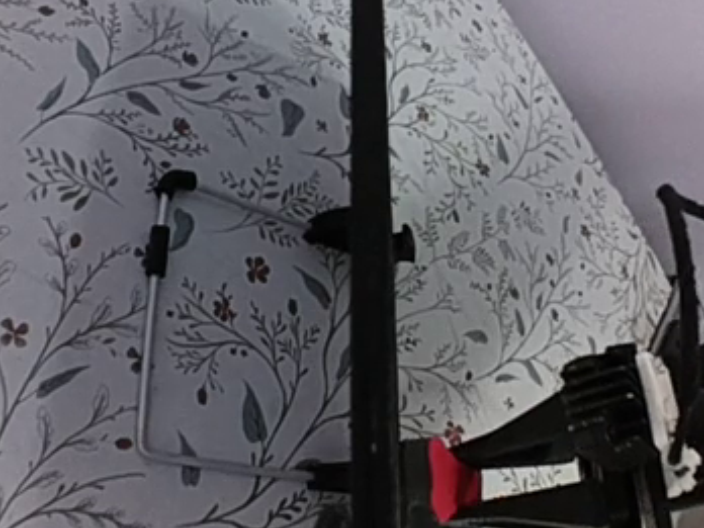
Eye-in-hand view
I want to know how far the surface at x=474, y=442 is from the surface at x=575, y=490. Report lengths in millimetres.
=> I'd say 54 mm.
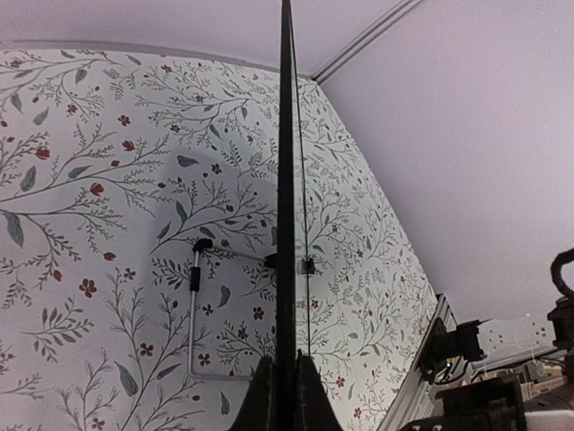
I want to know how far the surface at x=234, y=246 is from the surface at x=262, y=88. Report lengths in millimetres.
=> I'd say 374 mm.
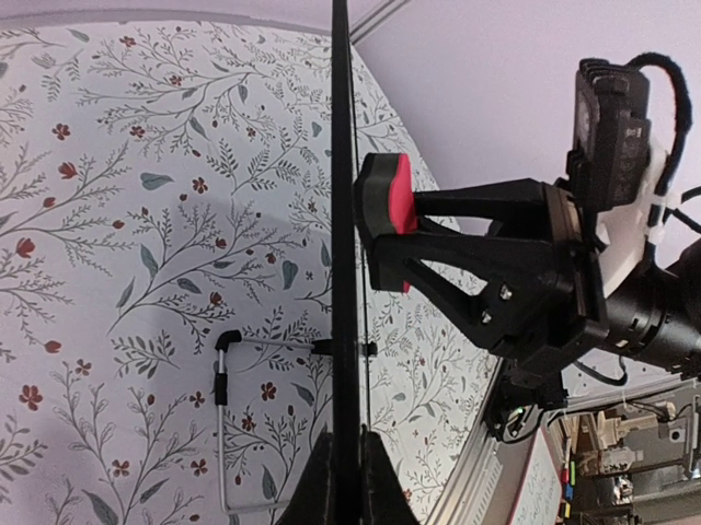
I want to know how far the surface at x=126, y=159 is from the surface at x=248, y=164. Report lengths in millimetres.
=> I'd say 135 mm.
